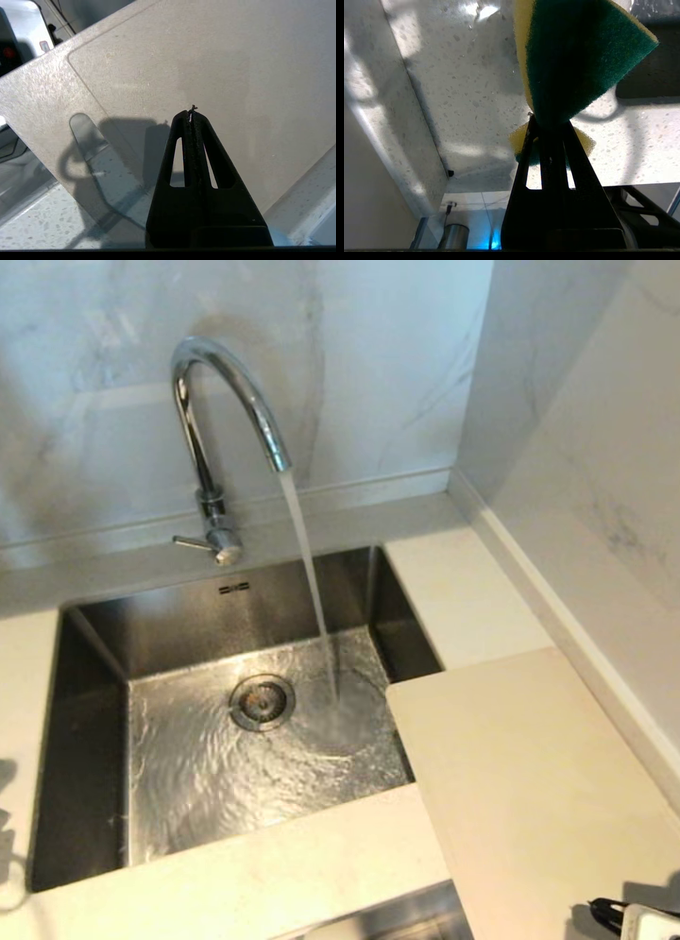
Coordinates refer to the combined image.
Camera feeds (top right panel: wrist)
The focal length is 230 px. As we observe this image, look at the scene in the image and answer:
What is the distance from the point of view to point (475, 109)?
0.614 ft

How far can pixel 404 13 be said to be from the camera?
15.0 cm

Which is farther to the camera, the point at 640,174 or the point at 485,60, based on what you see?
the point at 640,174

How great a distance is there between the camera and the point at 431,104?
0.186m

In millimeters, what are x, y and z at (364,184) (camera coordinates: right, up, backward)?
(-90, -36, -145)

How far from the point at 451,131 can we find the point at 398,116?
5.0cm

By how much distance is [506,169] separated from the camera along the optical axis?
224mm

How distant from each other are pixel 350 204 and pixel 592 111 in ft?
0.571

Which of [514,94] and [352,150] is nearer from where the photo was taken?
[352,150]

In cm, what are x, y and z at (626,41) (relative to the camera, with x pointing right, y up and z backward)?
(4.7, 3.5, -9.1)

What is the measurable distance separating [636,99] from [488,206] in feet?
4.804

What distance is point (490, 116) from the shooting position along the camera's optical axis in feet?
0.624

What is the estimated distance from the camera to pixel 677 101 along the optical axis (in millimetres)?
179

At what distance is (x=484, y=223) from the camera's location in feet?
5.237

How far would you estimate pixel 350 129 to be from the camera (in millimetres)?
138

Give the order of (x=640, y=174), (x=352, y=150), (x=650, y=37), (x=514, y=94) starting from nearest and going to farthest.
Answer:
(x=650, y=37)
(x=352, y=150)
(x=514, y=94)
(x=640, y=174)

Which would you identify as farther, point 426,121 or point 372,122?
point 426,121

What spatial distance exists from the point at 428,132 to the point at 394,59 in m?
0.064

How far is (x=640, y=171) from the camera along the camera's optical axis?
218mm

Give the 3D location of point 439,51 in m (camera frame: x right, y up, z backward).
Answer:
(-0.050, 0.052, -0.162)

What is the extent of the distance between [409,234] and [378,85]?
122 mm

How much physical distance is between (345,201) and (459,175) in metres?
0.109

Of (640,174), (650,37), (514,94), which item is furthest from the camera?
(640,174)
